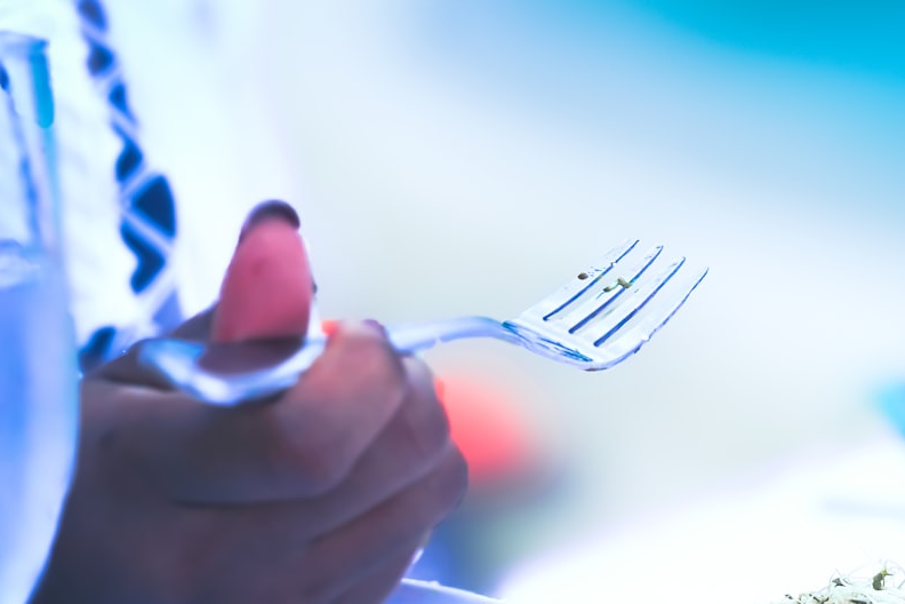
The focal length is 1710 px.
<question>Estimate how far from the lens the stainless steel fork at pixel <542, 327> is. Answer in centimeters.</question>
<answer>48 centimeters from the camera.</answer>
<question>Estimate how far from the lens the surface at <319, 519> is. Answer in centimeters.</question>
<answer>38 centimeters from the camera.</answer>
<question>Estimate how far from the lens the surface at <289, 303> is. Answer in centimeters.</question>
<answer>37 centimeters from the camera.</answer>
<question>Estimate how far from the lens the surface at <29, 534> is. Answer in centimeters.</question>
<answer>31 centimeters from the camera.</answer>
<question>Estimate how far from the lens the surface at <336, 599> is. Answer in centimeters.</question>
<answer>39 centimeters from the camera.</answer>
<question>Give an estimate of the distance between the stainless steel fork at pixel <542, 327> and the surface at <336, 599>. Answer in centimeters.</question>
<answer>12 centimeters</answer>
